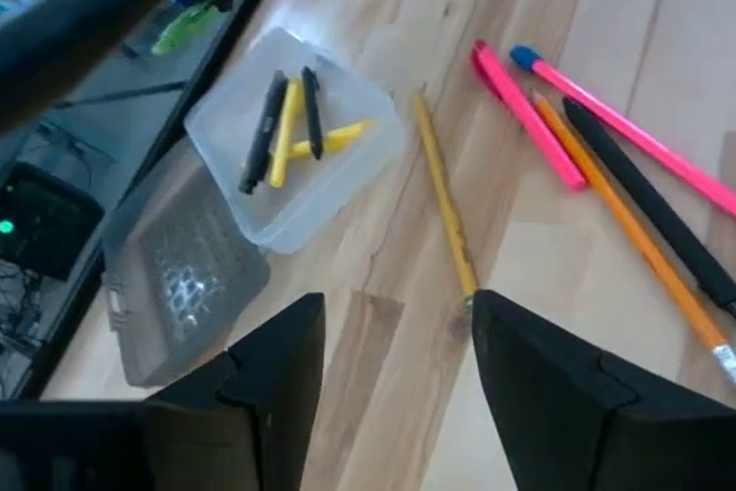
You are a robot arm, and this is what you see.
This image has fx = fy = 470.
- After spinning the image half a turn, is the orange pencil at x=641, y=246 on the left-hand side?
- Yes
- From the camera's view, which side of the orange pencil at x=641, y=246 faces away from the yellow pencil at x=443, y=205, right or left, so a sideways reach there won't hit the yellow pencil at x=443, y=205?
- Right
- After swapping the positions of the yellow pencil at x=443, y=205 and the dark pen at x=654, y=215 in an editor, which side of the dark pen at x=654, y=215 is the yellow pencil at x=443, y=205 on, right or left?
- Right
